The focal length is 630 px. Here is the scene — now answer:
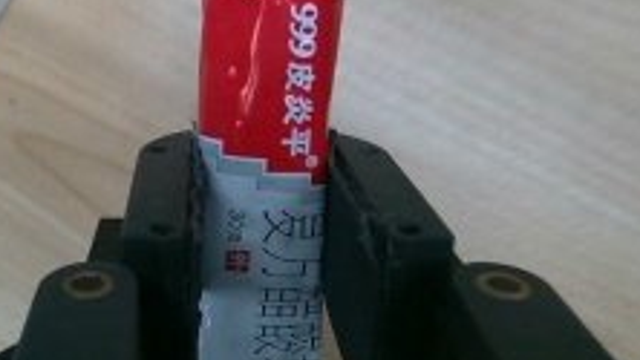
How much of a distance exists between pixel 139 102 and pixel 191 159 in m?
0.058

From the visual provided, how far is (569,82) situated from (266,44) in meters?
0.094

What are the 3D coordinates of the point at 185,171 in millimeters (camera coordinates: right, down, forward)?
(-20, -1, 91)

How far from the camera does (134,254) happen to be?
0.243 ft

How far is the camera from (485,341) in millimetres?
68

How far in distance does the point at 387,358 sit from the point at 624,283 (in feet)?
0.324

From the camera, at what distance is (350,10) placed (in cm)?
15.2

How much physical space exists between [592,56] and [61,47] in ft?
0.415

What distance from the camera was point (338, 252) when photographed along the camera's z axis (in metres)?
0.094

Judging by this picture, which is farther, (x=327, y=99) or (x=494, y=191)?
(x=494, y=191)

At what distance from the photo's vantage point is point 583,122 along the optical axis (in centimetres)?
15.8

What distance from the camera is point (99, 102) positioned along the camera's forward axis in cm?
14.8

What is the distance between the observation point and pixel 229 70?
0.091 meters

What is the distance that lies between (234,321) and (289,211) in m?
0.019

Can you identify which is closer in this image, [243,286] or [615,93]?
[243,286]

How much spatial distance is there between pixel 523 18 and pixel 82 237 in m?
0.118

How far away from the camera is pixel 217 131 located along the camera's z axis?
9.3 cm

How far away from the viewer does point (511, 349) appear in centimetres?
6.6

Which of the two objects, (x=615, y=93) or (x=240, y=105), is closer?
(x=240, y=105)

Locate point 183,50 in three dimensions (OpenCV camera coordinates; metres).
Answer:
(-0.034, -0.032, 0.149)

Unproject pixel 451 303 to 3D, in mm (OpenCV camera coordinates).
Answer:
(15, 14, 77)
